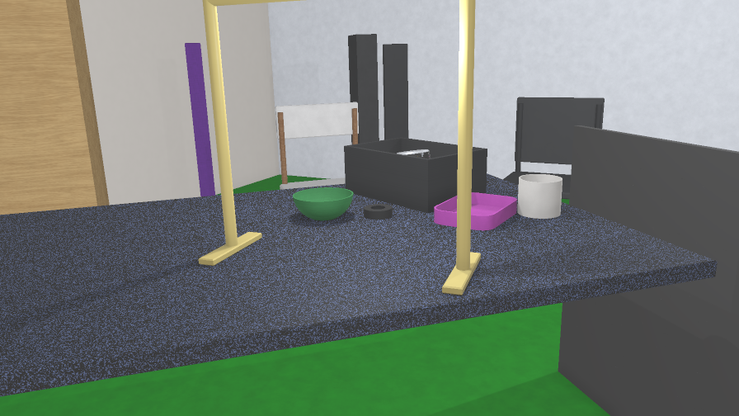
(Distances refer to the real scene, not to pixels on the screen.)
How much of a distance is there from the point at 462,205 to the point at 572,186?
1.062m

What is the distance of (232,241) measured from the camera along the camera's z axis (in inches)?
40.68

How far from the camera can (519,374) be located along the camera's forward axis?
1967 millimetres

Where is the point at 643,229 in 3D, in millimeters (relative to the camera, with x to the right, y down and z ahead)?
(734, 59, 1523)

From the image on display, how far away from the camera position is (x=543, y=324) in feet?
7.607

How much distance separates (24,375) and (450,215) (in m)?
0.773

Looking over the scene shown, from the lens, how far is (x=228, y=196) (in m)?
1.012

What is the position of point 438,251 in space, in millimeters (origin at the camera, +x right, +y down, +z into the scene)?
(123, 77, 1015)

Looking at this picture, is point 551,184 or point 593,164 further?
point 593,164

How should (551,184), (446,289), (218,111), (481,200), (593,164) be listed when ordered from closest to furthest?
(446,289) → (218,111) → (551,184) → (481,200) → (593,164)

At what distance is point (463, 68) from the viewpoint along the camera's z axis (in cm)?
81.2

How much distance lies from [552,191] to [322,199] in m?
0.500

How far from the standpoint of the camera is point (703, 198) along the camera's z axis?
4.359ft

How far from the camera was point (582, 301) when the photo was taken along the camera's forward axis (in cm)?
180.7

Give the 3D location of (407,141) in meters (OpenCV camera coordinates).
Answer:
(0.104, -0.180, 1.545)

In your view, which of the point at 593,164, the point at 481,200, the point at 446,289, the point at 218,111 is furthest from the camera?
the point at 593,164

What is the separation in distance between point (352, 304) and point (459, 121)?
307 millimetres

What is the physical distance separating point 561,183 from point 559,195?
2.4 centimetres

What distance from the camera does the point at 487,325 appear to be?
232.5 centimetres

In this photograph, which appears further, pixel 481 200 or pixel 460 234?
pixel 481 200

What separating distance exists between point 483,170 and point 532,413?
33.60 inches

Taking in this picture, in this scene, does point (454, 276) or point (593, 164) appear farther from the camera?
point (593, 164)

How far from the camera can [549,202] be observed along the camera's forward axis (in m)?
1.188
